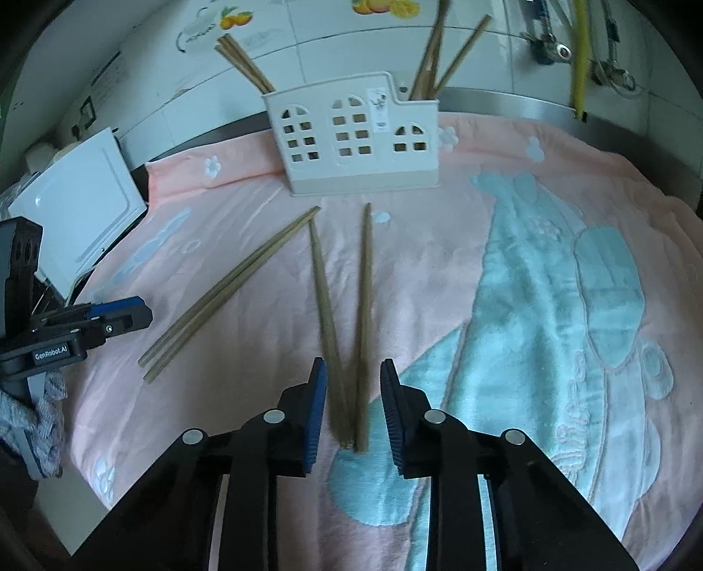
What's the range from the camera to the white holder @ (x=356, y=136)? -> 0.256 m.
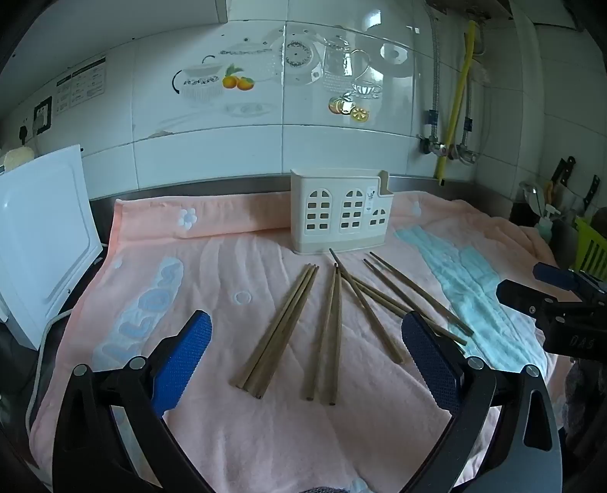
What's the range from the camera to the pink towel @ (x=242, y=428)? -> 0.159 m.
